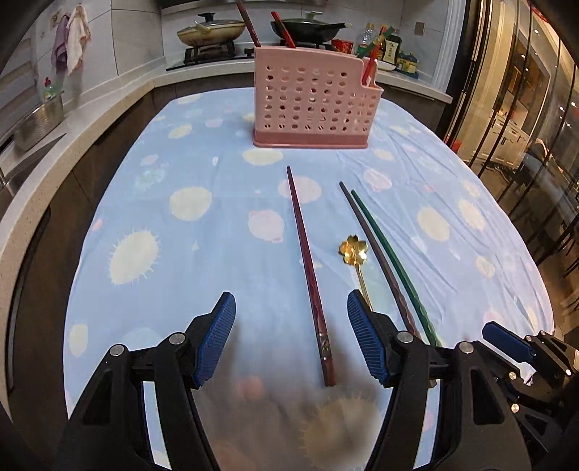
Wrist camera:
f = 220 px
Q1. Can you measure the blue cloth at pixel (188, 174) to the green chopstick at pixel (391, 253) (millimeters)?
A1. 252 millimeters

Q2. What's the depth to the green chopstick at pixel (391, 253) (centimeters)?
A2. 20.0 centimeters

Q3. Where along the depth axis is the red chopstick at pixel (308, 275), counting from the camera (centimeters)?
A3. 18.2 centimeters

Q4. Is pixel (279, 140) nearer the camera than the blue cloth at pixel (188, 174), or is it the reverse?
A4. The blue cloth at pixel (188, 174)

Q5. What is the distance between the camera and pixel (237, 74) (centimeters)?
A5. 61.2 centimeters

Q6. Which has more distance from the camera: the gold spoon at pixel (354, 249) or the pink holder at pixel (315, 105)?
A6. The pink holder

